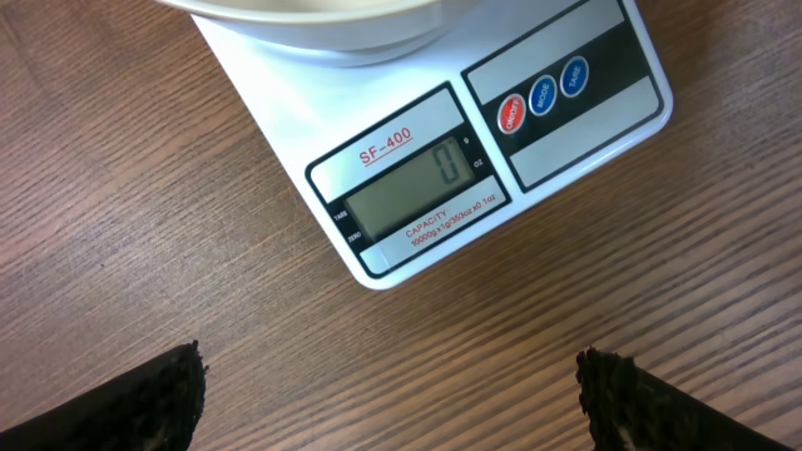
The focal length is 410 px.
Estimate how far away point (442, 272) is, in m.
0.188
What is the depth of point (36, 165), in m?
0.183
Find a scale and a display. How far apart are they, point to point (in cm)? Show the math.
Scale: at (430, 139), depth ≈ 16.2 cm
Display: at (435, 173), depth ≈ 16.5 cm
Offset across the image ≈ 1.3 cm
Depth offset = 16.5 - 16.2 = 0.3 cm
Distance = sqrt(offset across the image^2 + depth offset^2) = sqrt(1.3^2 + 0.3^2) = 1.3 cm
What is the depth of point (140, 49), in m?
0.178
